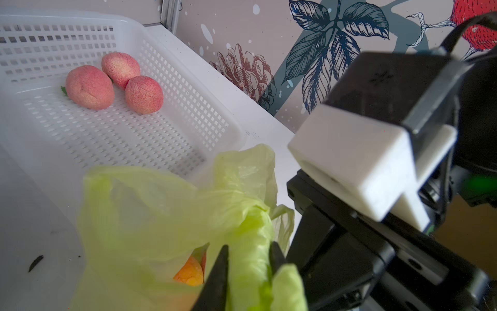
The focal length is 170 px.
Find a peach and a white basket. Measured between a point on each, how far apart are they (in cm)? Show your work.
Peach: at (88, 84), depth ≈ 28.3 cm
White basket: at (59, 138), depth ≈ 27.4 cm
Offset in the image plane ≈ 9.1 cm
Depth offset = 28.3 − 27.4 = 0.9 cm
Total distance = √(offset in the image plane² + depth offset²) = √(9.1² + 0.9²) = 9.1 cm
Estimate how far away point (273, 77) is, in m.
0.63
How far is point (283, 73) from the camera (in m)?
0.61
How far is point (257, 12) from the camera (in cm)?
53.7
